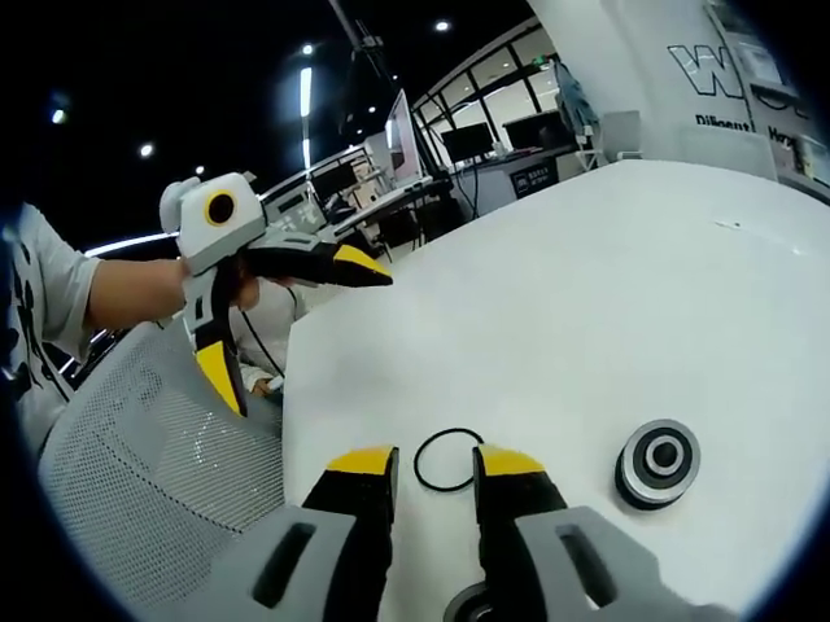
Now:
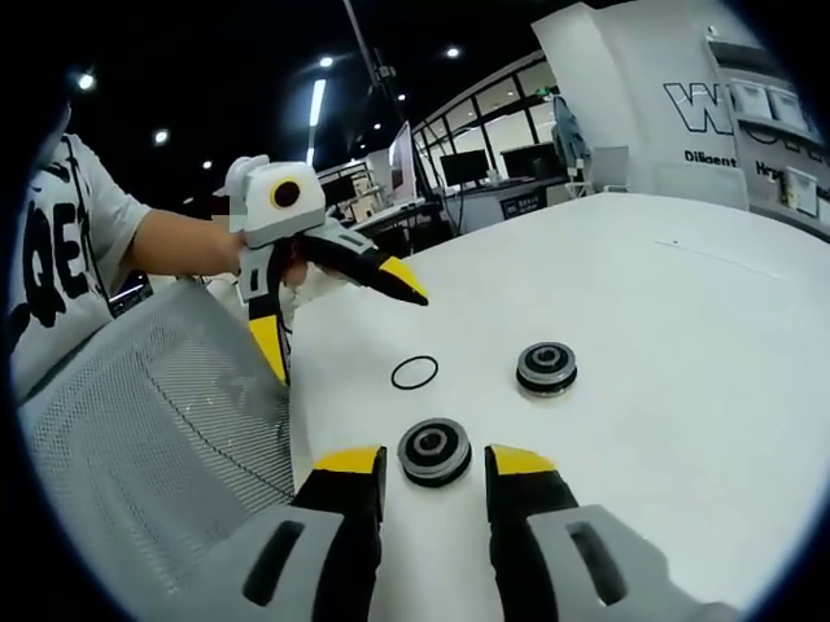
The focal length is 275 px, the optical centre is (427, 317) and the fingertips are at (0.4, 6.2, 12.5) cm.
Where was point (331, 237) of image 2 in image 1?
[275, 244]
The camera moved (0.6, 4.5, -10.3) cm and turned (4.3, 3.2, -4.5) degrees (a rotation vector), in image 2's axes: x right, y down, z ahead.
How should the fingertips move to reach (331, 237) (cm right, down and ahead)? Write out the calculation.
Match in image 1: (275, 244)
Lens distortion: large, but it mostly cancels out here
Corrected for the turn = (275, 244) rotated by (-4.3, -3.2, 4.5) degrees = (263, 251)
Disparity in x = 263 - 331 = -68 px
Pixels from centre = 263 - 427 = -164 px
Depth = (focal length * move right - pixels from centre * move ahead) / disparity = (275 * 0.6 - (-164) * (-10.3)) / (-68) = (165 - 1689.2) / (-68) = -1524.2 / (-68) = 22.4 cm
Right of the camera: about -8.4 cm
Down from the camera: about -7.0 cm
Offset = (right, down, depth) - fingertips = (-8.4, -7.0, 22.4) - (0.4, 6.2, 12.5) = (-8.8, -13.2, 9.9) cm
Would closing now pinch that exact spot? no
